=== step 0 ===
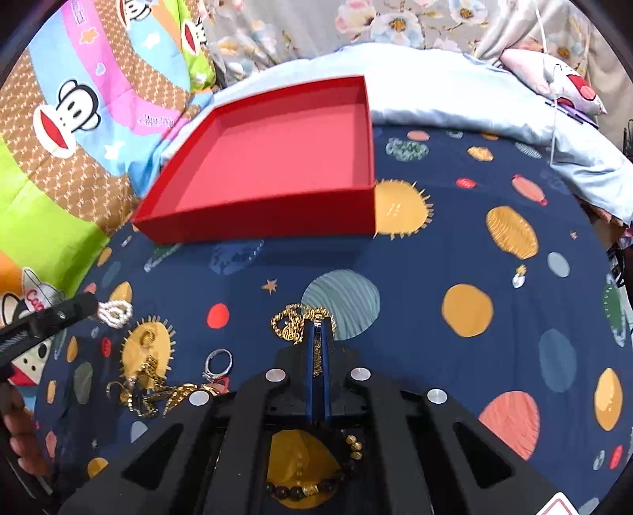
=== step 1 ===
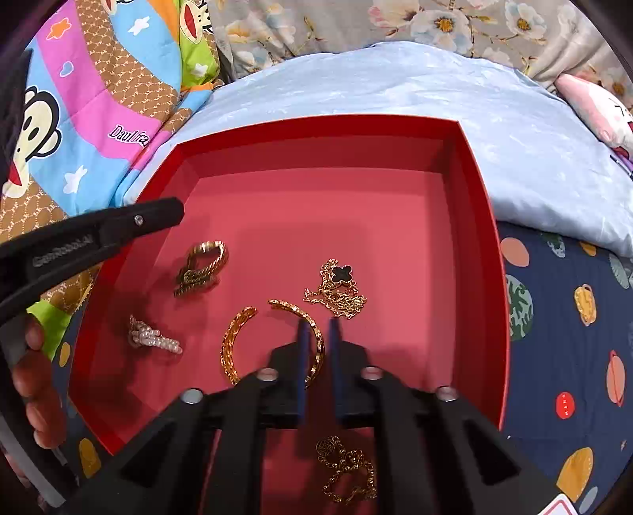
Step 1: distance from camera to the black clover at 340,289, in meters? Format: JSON {"result_m": 0.137}
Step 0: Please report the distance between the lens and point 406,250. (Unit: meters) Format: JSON {"result_m": 0.163}
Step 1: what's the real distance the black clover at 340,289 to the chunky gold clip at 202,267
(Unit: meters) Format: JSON {"result_m": 0.101}
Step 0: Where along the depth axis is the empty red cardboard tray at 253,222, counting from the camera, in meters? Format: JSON {"result_m": 0.181}
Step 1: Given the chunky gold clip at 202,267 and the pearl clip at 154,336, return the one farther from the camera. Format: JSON {"result": "chunky gold clip"}
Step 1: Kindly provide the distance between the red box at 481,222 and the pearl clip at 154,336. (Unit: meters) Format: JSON {"result_m": 0.205}
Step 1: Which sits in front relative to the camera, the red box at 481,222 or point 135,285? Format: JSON {"result": "red box at 481,222"}
